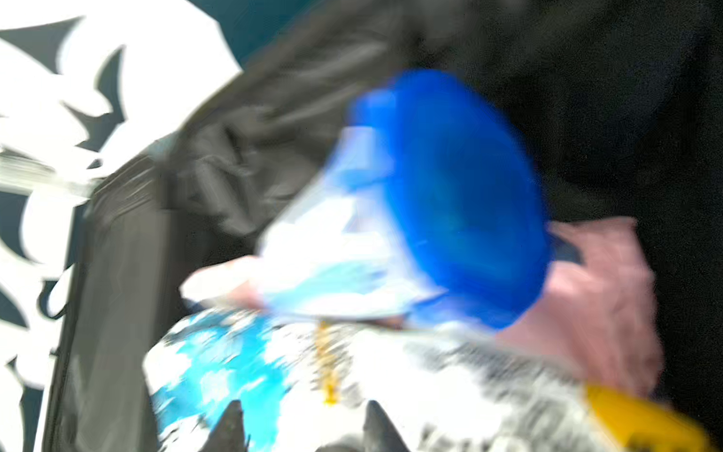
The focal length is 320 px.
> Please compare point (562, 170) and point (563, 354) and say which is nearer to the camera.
Point (563, 354).
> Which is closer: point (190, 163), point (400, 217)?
Point (400, 217).
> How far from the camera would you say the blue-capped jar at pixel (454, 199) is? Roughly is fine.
4 inches.
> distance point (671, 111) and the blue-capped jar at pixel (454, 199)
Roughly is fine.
3 inches.
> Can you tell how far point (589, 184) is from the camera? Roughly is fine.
6 inches.
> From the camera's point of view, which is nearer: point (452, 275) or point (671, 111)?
Point (452, 275).
